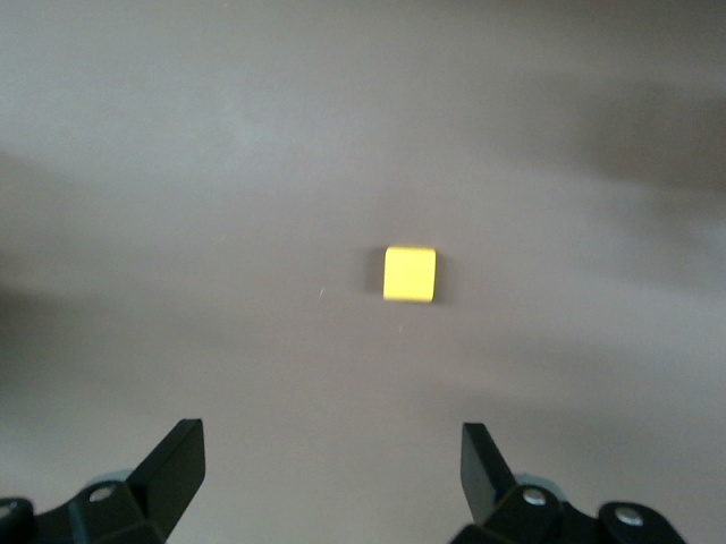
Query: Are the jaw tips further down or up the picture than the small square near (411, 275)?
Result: down
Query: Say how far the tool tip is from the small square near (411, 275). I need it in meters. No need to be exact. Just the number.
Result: 0.29
